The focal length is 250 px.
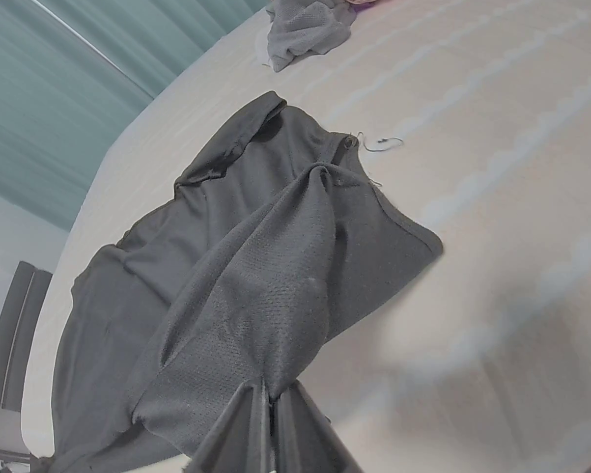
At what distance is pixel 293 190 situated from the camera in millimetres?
165

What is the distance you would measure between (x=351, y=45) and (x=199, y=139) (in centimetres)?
28.1

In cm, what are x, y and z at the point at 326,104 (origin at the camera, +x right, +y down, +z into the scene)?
(3.6, -14.3, 26.2)

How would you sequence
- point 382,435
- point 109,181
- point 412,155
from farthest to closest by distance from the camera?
point 109,181 → point 412,155 → point 382,435

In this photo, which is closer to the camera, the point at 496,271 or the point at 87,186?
the point at 496,271

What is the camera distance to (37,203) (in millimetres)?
1554

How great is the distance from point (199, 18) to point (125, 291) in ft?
4.937

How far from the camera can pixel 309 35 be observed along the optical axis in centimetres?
32.2

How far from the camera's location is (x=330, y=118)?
0.246 metres

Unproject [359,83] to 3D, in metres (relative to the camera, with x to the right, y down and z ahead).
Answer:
(0.072, -0.166, 0.253)

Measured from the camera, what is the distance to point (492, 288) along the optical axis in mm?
118

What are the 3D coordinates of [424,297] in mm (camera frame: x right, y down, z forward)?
(73, 34, 135)

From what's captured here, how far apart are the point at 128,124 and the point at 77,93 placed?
39.5cm

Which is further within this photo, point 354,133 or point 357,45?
point 357,45

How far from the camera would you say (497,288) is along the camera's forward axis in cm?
11.6

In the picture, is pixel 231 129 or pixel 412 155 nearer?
pixel 412 155

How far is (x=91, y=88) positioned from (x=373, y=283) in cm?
186.4

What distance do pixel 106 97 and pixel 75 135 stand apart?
1.290 ft

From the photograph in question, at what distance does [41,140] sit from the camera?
1212mm

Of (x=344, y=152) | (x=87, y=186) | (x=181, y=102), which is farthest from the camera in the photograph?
(x=87, y=186)

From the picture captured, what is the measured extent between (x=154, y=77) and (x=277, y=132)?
1.523 m

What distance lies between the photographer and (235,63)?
547 mm

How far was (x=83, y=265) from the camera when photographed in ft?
1.542
